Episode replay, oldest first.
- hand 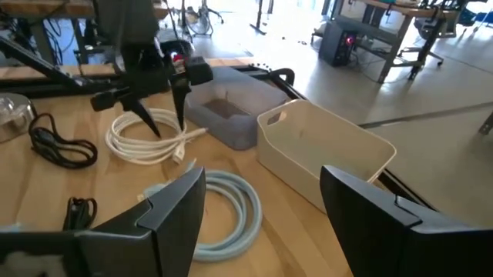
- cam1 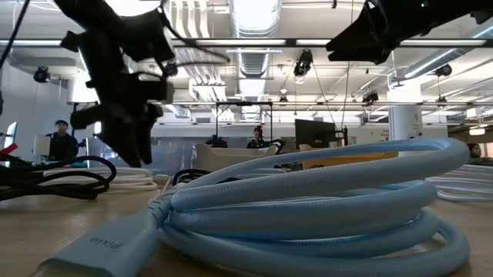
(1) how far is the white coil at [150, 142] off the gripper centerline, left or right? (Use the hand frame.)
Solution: Left by 175 millimetres
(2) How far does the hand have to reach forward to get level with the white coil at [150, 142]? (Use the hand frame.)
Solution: 307 millimetres
